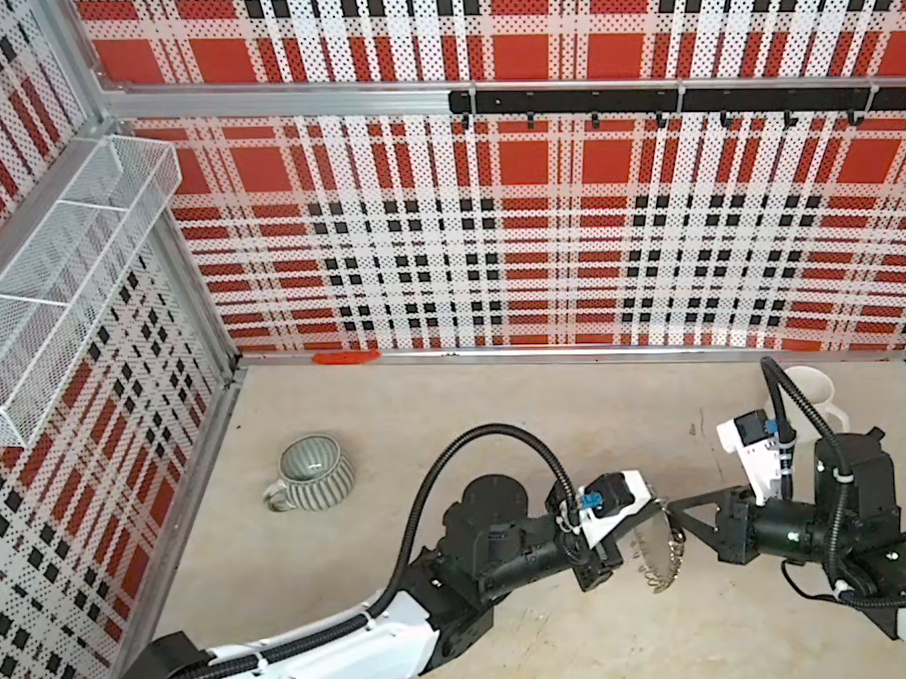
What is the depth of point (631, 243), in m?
1.14
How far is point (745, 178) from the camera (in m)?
1.05
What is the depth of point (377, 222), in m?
1.10
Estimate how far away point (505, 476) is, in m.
0.64
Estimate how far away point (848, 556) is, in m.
0.65
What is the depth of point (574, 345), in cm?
130.8
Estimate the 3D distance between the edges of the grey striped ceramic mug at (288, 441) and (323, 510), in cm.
12.1
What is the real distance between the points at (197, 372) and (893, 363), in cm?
117.8
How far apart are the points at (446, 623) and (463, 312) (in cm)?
74.6
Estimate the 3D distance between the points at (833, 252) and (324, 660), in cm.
98.1
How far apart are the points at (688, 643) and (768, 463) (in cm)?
30.6
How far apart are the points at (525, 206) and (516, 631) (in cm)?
60.6
